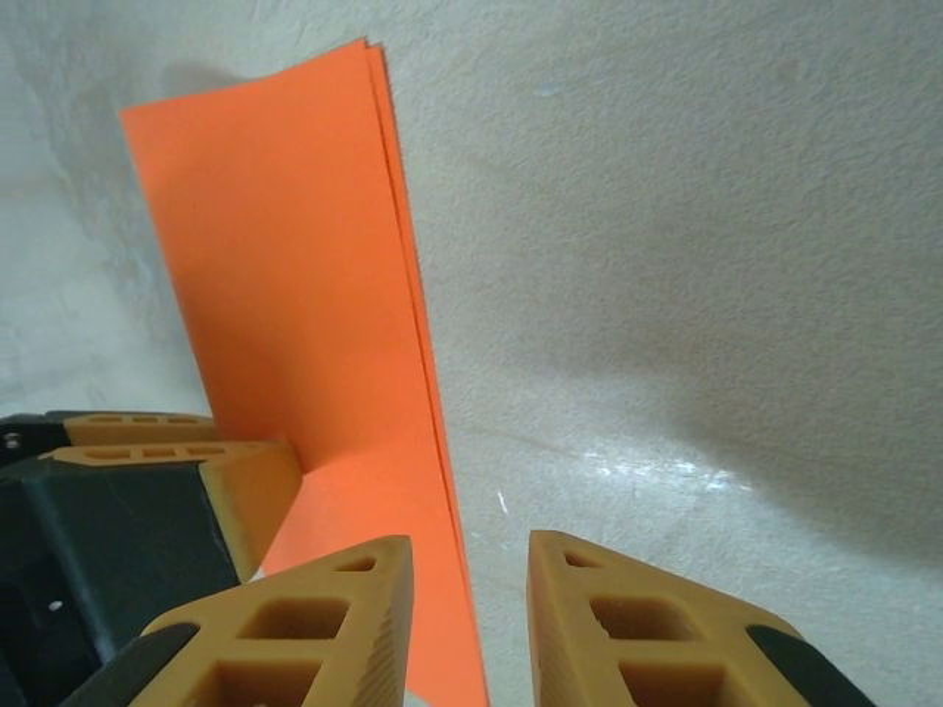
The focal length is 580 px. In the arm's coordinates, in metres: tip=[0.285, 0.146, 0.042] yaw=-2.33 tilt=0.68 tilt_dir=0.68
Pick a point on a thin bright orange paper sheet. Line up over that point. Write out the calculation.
Thin bright orange paper sheet: at (273, 183)
Spot straight below the gripper: (577, 466)
Gap right in the picture ~ -0.093 m
Gap up in the picture ~ 0.051 m
Picture right, in the arm's axes = (cos(yaw), sin(yaw)) = (cos(-2.33), sin(-2.33)) = (-0.688, -0.725)
Picture up, in the arm's axes = (-sin(yaw), cos(yaw)) = (0.725, -0.688)
Move = gap right * picture right + gap up * picture up = -0.093 * (-0.688, -0.725) + 0.051 * (0.725, -0.688) = (0.101, 0.032) m
Target = tip + move = (0.285, 0.146) + (0.101, 0.032) = (0.386, 0.178) m
Length of the move = sqrt(0.101**2 + 0.032**2) = 0.106 m
Lined up to begin with (within 0.02 m)? 0.106 >= 0.02, so no
